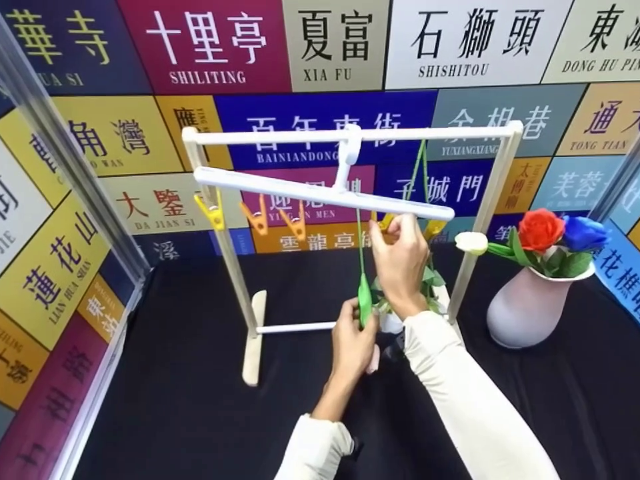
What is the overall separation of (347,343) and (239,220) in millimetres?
498

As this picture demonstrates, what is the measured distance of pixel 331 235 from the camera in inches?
36.66

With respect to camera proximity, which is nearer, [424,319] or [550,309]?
[424,319]

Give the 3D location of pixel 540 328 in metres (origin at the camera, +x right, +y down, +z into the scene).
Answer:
(0.417, 0.167, 0.626)

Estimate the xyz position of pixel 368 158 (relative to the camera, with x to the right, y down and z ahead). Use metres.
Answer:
(0.107, -0.179, 0.770)

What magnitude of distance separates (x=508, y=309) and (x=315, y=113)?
1.726 feet

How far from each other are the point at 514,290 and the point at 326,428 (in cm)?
40.9

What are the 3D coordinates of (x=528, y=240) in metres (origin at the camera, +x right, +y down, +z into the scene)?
(0.332, 0.000, 0.533)

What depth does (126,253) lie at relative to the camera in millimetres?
916

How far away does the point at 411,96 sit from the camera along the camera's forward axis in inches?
26.07

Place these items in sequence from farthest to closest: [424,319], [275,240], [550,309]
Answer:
[275,240] > [550,309] > [424,319]

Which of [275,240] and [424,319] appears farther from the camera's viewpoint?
[275,240]

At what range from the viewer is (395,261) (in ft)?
1.56

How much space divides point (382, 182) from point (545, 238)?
0.39 meters

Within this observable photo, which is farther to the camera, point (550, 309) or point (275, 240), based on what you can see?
point (275, 240)

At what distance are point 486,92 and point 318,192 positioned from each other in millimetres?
435

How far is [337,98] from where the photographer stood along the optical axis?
670 mm

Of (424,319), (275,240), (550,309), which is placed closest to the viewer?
(424,319)

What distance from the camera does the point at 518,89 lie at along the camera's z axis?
66.5 cm

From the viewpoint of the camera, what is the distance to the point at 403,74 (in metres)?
0.63

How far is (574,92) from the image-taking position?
66.9cm

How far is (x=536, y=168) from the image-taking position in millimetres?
797

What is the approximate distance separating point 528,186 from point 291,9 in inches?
26.20
